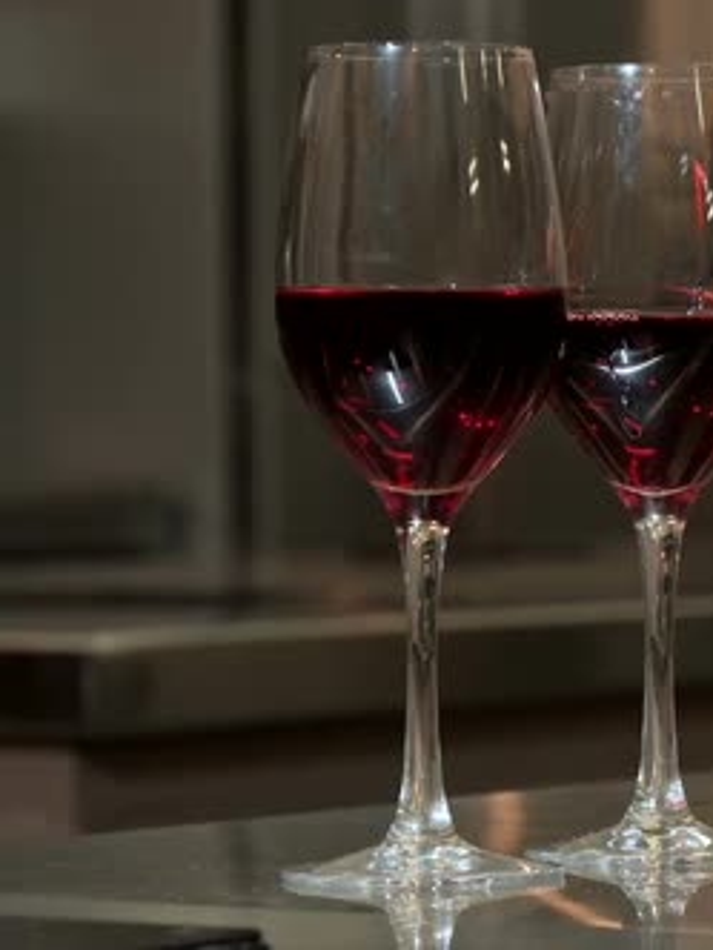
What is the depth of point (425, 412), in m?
1.417
